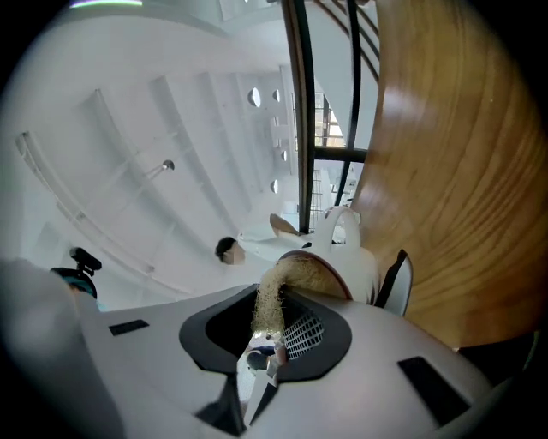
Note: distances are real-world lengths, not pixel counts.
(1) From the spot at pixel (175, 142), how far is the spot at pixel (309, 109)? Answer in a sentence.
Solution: My estimate is 10.0 ft.
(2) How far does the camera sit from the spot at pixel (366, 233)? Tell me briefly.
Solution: Estimated at 1.4 ft.
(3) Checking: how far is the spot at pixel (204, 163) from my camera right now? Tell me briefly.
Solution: Maybe 9.6 ft.
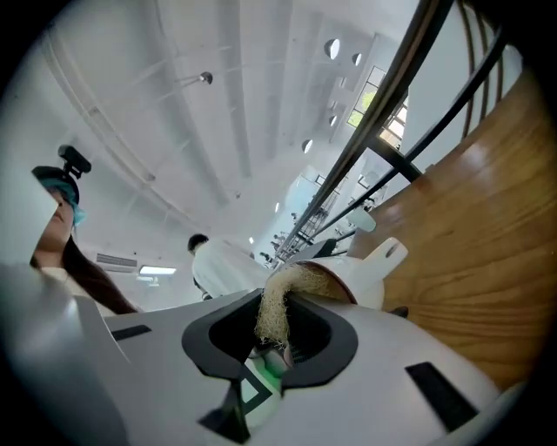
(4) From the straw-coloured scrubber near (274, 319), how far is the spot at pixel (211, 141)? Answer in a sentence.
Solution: My estimate is 11.0 ft.
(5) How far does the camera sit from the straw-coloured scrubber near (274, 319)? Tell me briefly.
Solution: Estimated at 0.3 ft.
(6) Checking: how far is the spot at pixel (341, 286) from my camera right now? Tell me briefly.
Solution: Maybe 0.3 ft.
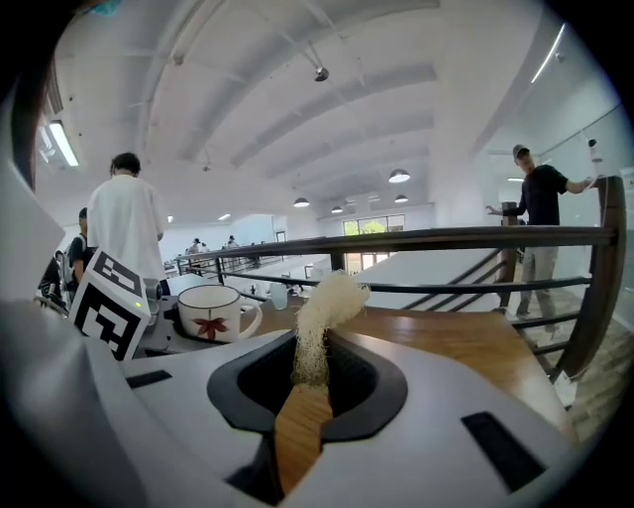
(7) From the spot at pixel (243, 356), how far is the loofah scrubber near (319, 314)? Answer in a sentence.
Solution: My estimate is 0.2 ft.
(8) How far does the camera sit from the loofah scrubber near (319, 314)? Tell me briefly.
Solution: Estimated at 0.3 ft.
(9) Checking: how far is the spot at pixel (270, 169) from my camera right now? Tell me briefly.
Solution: Maybe 12.9 ft.
